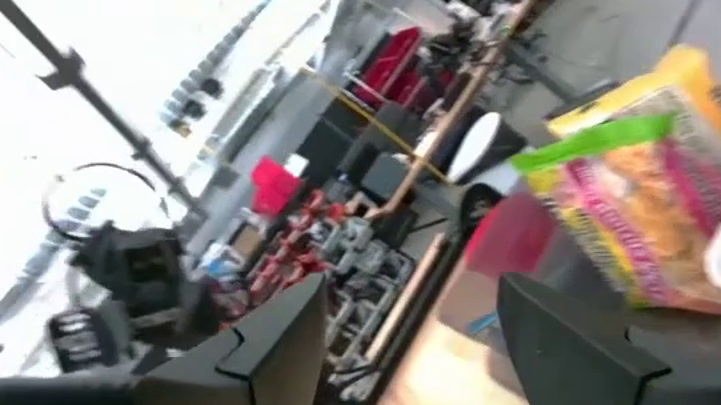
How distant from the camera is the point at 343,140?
5.219 meters

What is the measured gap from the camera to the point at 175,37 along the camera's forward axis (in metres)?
3.753

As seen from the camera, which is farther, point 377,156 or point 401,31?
point 401,31

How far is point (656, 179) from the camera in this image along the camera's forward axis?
21.8cm

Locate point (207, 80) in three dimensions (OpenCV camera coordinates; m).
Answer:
(-1.528, -1.215, 4.361)

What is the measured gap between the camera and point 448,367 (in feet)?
1.735

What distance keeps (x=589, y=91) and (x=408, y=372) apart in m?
2.875

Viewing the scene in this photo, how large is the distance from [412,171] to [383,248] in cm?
45.7

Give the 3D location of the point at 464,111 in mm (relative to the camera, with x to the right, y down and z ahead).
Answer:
(596, -521, 2471)

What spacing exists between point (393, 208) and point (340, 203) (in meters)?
0.356

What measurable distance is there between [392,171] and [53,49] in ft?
5.331

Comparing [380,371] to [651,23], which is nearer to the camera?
[380,371]

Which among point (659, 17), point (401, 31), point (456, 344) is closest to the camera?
point (456, 344)

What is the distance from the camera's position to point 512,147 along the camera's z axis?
2.172 m

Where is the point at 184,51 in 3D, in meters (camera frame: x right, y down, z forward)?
(-1.582, -1.359, 3.936)

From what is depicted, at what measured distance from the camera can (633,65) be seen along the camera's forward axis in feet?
8.572

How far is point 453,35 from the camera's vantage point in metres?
3.411

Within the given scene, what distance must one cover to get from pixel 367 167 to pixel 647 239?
2.189 m

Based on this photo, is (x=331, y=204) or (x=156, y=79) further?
(x=156, y=79)

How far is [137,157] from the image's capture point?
3.135 metres

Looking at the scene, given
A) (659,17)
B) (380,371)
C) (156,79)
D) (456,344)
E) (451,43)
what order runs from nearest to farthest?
(456,344) → (380,371) → (659,17) → (451,43) → (156,79)

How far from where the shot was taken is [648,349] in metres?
0.063

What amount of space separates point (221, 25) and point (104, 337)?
429.8 cm
